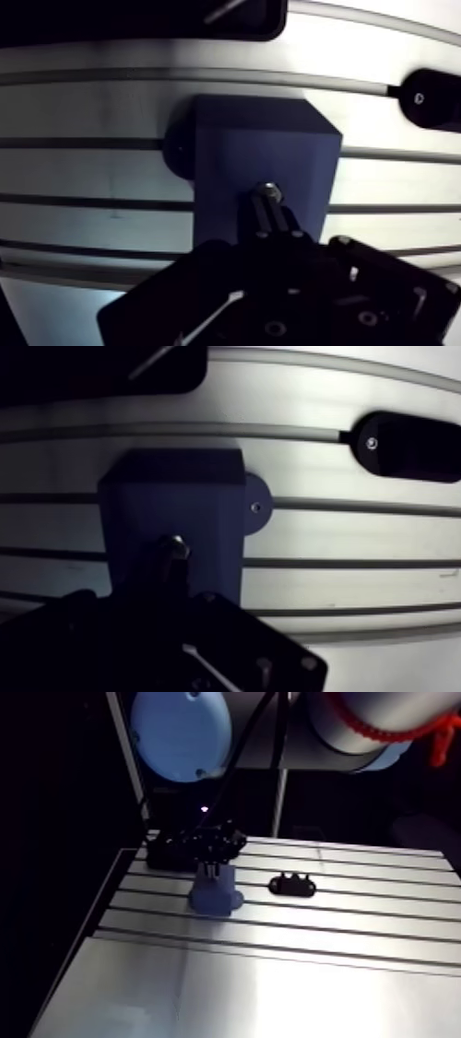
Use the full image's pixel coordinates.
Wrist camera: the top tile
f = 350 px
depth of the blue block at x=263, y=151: 0.175 metres
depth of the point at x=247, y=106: 0.204 metres
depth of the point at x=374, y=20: 0.219 metres
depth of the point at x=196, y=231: 0.191 metres
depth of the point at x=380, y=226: 0.292 metres
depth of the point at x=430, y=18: 0.212 metres
